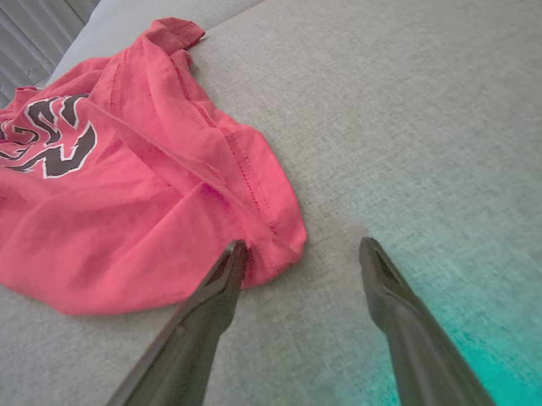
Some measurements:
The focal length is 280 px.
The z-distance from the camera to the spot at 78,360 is 4 inches.
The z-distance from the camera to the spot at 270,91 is 7 inches.
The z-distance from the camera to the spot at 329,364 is 3 inches.
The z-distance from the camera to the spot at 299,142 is 5 inches.
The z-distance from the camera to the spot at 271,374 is 3 inches.
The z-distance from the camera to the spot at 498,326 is 3 inches.
